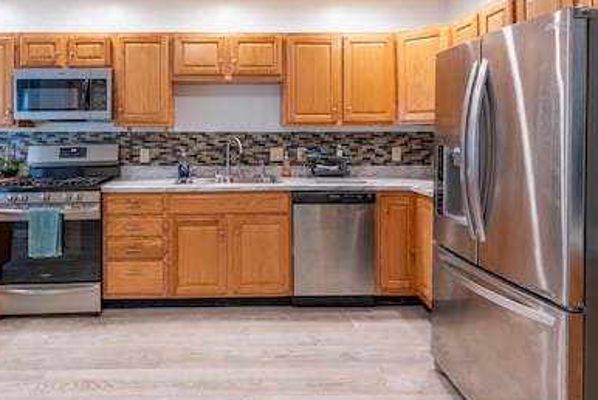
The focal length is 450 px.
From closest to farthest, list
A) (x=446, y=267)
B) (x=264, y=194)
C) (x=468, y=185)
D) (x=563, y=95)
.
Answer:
(x=563, y=95) → (x=468, y=185) → (x=446, y=267) → (x=264, y=194)

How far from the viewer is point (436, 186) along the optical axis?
8.33ft

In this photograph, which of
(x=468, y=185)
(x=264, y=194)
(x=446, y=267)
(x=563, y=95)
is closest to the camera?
(x=563, y=95)

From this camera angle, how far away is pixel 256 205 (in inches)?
132

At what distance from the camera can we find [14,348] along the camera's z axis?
259cm

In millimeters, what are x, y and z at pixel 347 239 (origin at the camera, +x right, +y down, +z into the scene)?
(339, 280, 3498)

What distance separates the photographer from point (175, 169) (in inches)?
150

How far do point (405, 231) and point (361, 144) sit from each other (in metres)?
0.92

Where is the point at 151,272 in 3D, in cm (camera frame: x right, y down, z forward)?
(-111, 53, 325)

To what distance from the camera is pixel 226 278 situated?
3.38 metres

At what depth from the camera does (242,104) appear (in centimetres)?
387

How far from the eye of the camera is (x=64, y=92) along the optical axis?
323 centimetres

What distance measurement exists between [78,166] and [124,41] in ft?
3.71

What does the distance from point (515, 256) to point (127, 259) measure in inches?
96.8

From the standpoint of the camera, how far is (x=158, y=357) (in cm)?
262

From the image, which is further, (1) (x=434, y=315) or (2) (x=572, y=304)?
(1) (x=434, y=315)

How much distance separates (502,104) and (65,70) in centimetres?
301

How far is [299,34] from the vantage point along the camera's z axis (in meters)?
3.65

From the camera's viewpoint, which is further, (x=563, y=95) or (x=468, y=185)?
(x=468, y=185)

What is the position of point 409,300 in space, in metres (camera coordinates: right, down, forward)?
(0.81, 0.74, 3.69)

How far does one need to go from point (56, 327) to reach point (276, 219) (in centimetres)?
171

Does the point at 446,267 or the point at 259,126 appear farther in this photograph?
the point at 259,126

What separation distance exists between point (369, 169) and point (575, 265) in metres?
2.47
